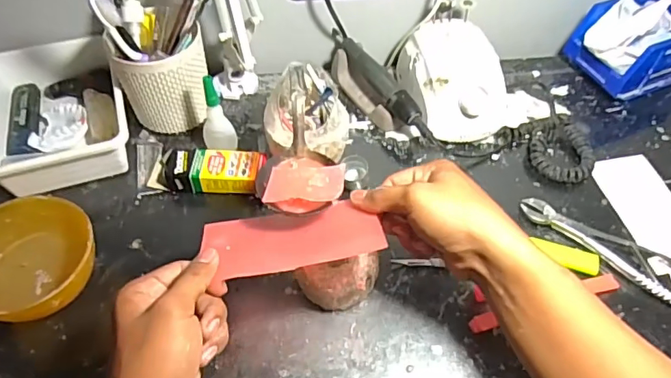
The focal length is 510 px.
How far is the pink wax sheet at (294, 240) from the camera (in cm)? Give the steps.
Edge pixels: (201, 251), (379, 219)
Real size: about 14.7 cm
Size in pixels = sqrt((379 - 201)^2 + (251 - 219)^2) = 181 px
Depth = focal length * real size / size in pixels = 510 * 14.7 / 181 = 41.4 cm
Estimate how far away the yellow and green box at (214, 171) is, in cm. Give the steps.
Edge pixels: (162, 169), (258, 174)
Real size: about 10.3 cm
Size in pixels = sqrt((258 - 162)^2 + (174 - 169)^2) = 96 px
Depth = focal length * real size / size in pixels = 510 * 10.3 / 96 = 54.7 cm
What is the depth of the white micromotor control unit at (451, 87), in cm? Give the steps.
Edge pixels: (452, 18), (452, 142)
Real size: about 15.0 cm
Size in pixels = 142 - 18 = 124 px
Depth = focal length * real size / size in pixels = 510 * 15.0 / 124 = 61.7 cm
